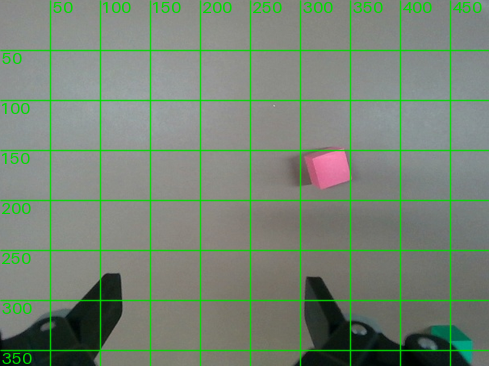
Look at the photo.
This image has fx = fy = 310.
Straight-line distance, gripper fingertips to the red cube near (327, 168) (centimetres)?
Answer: About 43.6 cm
